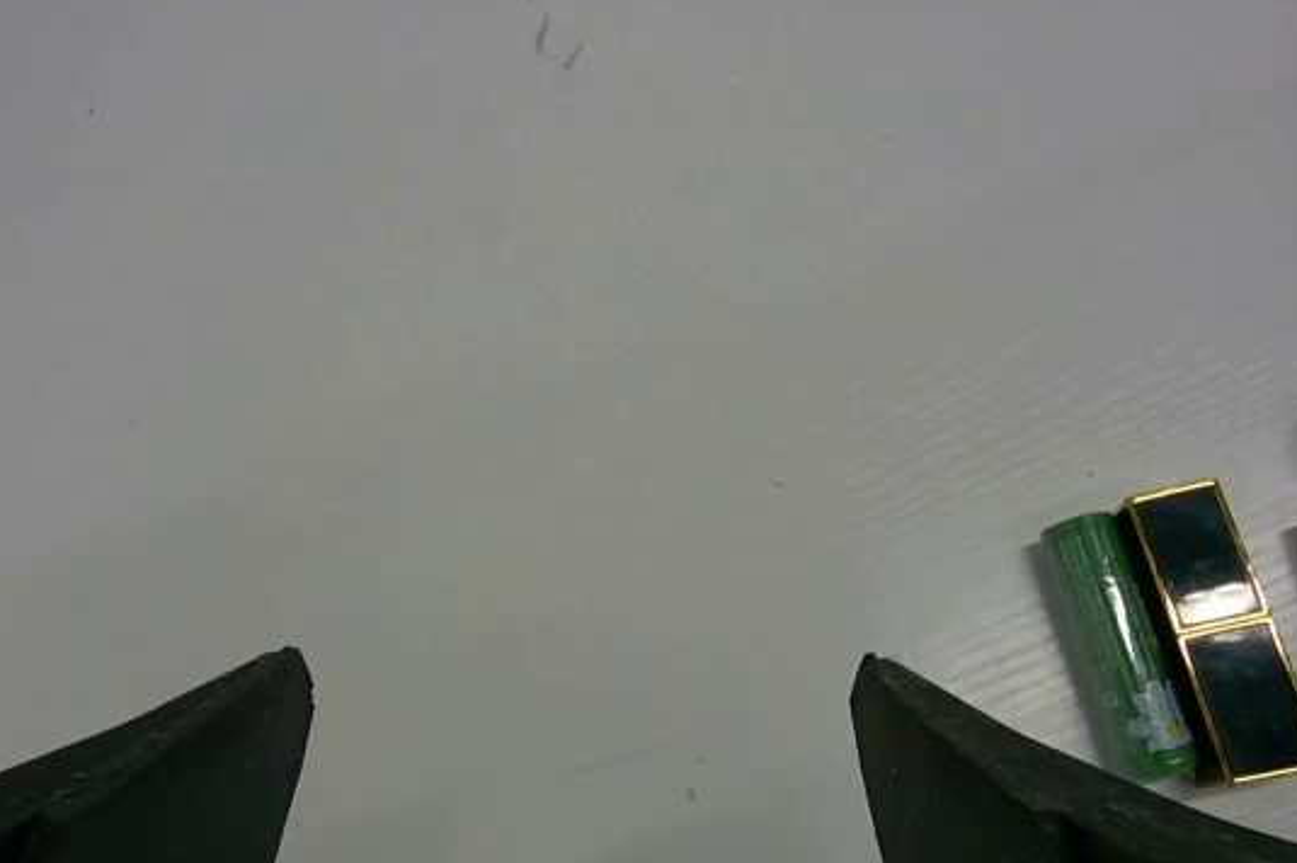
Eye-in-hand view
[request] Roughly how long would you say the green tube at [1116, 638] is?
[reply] 2.6 inches
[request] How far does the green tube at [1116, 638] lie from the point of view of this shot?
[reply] 9.4 inches
